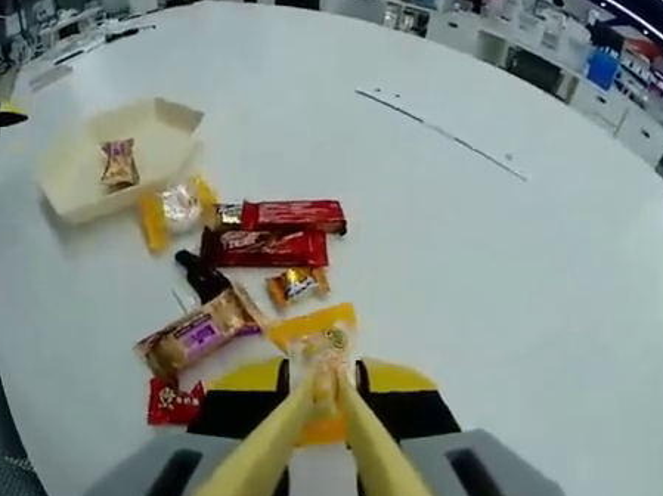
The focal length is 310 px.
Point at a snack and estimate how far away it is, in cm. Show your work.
Location: (293, 285)
Edge pixels: (270, 295), (325, 275)
Span in pixels = sqrt((325 - 270)^2 + (295 - 275)^2) = 59 px
Physical span ≈ 4.1 cm
Depth = focal length * physical span / span in pixels = 310 * 4.1 / 59 = 21.5 cm
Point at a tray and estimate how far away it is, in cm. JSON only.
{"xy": [161, 124], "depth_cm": 35.4}
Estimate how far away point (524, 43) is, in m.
1.561
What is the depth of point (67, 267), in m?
0.207
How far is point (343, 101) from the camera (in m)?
0.442
